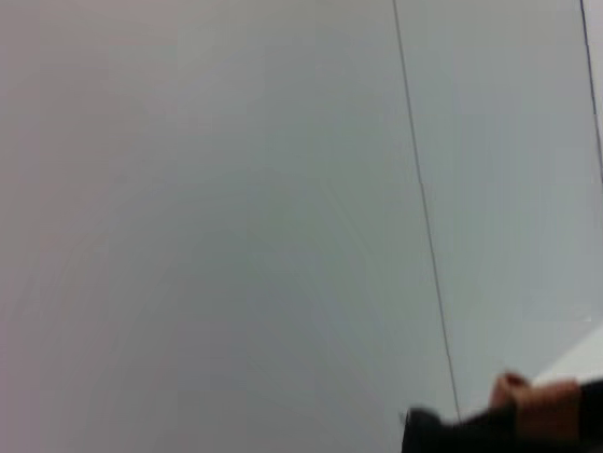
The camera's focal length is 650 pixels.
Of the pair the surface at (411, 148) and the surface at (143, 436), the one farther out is the surface at (411, 148).
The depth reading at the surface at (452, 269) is 0.615m.
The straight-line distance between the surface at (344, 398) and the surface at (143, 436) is 0.171m.
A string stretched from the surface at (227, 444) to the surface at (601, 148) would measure 0.703m.
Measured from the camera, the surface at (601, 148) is 0.893m away.
